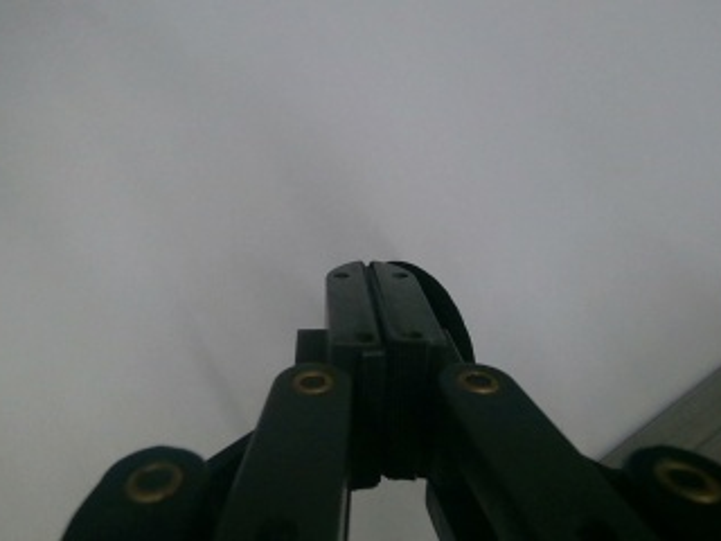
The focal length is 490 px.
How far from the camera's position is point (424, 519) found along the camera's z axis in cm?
15.9

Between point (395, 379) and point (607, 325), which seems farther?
point (607, 325)

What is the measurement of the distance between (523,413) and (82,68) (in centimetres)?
20.2

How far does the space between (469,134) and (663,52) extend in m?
0.136

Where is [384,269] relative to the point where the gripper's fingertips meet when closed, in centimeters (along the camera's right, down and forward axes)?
(0.5, -0.7, 0.3)

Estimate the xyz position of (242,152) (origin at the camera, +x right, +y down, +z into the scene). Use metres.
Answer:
(-0.046, -0.046, 0.189)

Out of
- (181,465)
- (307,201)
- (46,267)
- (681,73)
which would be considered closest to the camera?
(181,465)

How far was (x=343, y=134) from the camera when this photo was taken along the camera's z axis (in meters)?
0.203

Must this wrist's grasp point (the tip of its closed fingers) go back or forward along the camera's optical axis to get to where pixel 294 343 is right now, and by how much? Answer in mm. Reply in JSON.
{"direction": "forward", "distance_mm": 56}

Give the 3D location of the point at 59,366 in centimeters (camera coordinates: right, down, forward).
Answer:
(-9.5, 3.0, 14.7)

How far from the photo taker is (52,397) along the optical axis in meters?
0.144

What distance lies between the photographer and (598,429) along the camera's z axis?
185mm

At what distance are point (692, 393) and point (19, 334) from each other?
0.245 metres

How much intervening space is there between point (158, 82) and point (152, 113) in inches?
0.62

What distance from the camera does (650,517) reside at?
56 mm

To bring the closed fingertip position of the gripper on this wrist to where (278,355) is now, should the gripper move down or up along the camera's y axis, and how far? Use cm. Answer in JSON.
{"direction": "down", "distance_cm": 2.2}

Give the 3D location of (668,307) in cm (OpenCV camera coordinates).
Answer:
(12.7, 1.5, 21.2)

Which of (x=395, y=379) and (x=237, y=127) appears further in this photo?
(x=237, y=127)

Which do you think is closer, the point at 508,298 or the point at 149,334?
the point at 149,334

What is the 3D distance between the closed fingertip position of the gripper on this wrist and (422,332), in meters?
0.032

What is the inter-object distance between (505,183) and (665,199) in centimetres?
8.0

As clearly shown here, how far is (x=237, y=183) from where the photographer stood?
184 mm

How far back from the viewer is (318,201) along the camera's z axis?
190 millimetres

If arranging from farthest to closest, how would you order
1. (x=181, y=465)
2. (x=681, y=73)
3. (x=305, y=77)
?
(x=681, y=73) → (x=305, y=77) → (x=181, y=465)

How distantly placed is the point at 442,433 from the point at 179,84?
178mm

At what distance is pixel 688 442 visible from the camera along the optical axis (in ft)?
0.588

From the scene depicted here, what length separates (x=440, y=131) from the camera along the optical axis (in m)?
0.216
